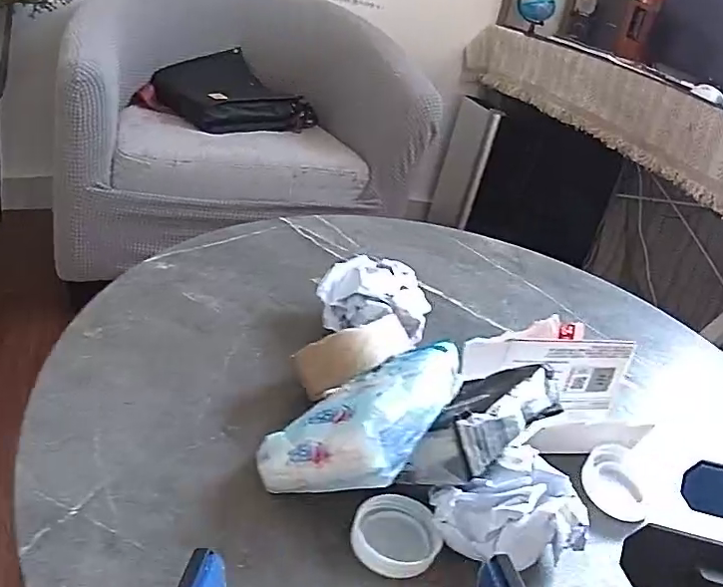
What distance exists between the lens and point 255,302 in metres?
0.324

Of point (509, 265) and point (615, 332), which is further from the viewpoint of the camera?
point (509, 265)

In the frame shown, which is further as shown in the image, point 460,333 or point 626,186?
point 626,186

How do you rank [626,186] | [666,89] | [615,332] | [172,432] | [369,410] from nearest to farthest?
1. [369,410]
2. [172,432]
3. [615,332]
4. [666,89]
5. [626,186]

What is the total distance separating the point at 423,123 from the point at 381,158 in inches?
4.36

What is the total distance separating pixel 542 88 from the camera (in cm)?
144.8

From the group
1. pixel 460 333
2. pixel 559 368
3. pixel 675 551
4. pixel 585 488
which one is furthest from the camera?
pixel 460 333

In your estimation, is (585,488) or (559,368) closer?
(585,488)

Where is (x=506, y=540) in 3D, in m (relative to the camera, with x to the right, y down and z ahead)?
(0.047, 0.077, 0.180)

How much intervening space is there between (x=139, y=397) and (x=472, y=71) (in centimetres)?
170.3

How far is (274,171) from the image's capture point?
108.9 cm

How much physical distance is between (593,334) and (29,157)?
1562 millimetres

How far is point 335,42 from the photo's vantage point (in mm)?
1300

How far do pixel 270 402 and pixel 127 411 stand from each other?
61mm

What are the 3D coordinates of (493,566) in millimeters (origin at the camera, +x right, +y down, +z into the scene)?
(26, 51, 106)

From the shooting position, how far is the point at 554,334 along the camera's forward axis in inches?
12.23

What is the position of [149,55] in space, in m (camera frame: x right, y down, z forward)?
(-0.476, -0.568, 1.286)

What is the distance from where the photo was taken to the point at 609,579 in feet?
0.671

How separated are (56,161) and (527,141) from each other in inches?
45.87

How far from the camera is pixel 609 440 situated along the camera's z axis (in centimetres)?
26.5

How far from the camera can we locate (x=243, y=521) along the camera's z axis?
0.195 meters

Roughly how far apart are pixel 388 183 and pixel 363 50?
1.040ft

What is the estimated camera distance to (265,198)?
3.612ft
